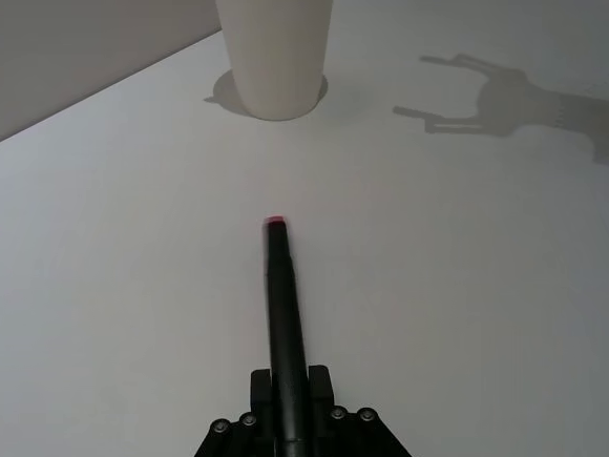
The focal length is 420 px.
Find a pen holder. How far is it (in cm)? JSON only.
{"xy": [273, 57], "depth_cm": 26.9}
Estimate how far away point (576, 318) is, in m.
0.200
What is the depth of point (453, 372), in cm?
18.7
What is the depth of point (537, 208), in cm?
24.6
